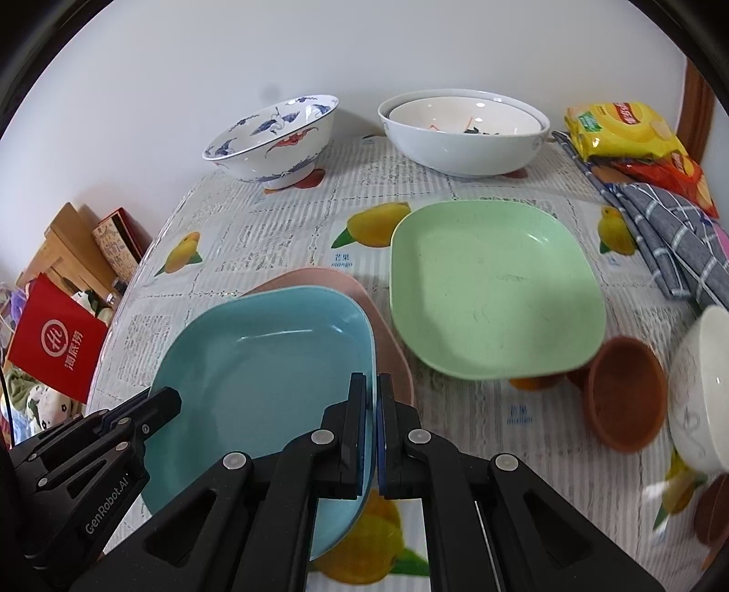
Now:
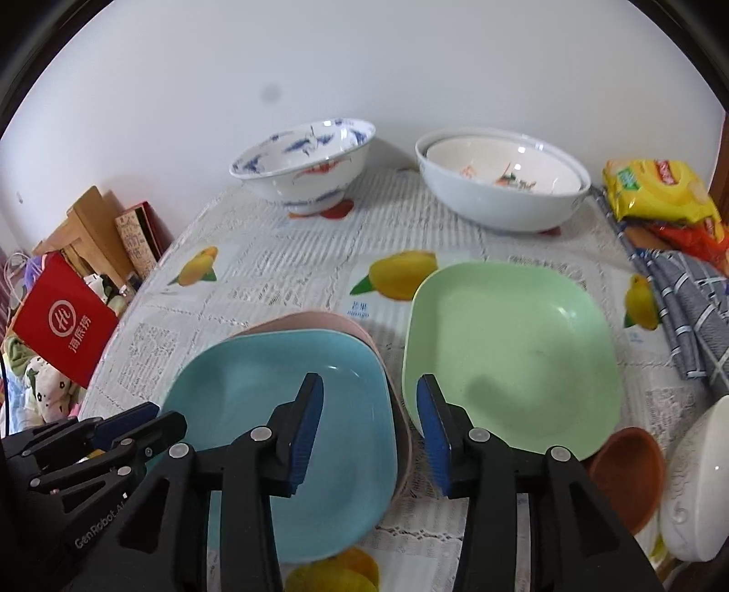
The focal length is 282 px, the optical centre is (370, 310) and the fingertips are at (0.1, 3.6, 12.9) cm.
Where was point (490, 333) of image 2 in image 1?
[469, 264]
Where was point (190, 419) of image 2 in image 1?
[184, 393]
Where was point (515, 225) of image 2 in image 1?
[482, 170]
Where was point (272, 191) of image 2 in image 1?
[246, 169]
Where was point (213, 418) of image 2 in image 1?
[207, 388]
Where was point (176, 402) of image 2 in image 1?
[167, 377]
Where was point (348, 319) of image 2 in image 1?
[333, 270]
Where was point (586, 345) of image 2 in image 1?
[564, 269]
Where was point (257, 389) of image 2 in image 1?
[248, 353]
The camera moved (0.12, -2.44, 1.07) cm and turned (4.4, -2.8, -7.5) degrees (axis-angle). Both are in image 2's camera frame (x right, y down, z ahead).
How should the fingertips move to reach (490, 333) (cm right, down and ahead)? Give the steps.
Match in image 1: (469, 264)
Lens distortion: too large to triangulate
Depth by eye ~ 18.9 cm
Right of the camera ~ 8.7 cm
Down from the camera ~ 1.6 cm
From the fingertips = (right, down, depth) - fingertips = (8.7, 1.6, 18.9) - (0.1, 3.6, 12.9) = (8.6, -2.0, 6.0) cm
Between the fingers? no
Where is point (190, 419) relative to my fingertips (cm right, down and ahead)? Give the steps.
Match in image 1: (184, 393)
Lens distortion: too large to triangulate
Depth by eye ~ 15.2 cm
Right of the camera ~ -12.2 cm
Down from the camera ~ 7.4 cm
From the fingertips = (right, down, depth) - fingertips = (-12.2, 7.4, 15.2) - (0.1, 3.6, 12.9) = (-12.3, 3.8, 2.3) cm
Between the fingers? no
